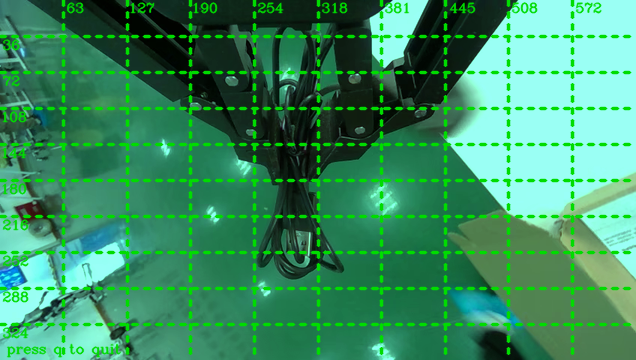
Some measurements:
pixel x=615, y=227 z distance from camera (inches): 14
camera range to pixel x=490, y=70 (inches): 16
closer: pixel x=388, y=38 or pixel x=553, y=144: pixel x=553, y=144
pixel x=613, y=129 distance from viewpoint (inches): 13
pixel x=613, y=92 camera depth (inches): 13
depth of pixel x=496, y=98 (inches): 16
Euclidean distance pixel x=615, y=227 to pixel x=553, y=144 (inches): 4
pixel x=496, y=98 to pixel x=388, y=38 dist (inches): 7
